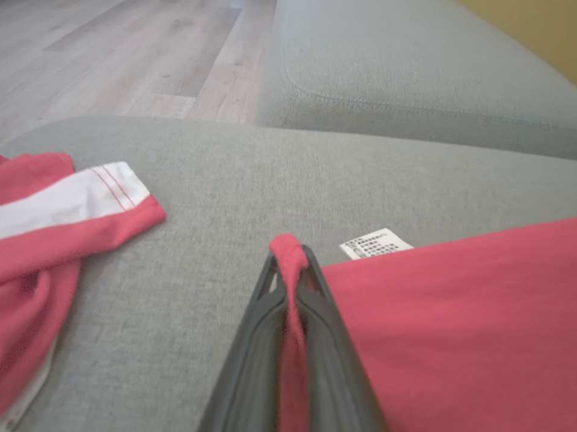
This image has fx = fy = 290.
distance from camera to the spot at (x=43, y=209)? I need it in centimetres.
15
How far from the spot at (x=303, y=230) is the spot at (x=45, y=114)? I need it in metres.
1.09
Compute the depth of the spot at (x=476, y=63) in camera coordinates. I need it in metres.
0.45
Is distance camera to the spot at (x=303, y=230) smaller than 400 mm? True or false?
True
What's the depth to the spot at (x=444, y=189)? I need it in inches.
8
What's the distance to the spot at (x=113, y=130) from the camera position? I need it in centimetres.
25
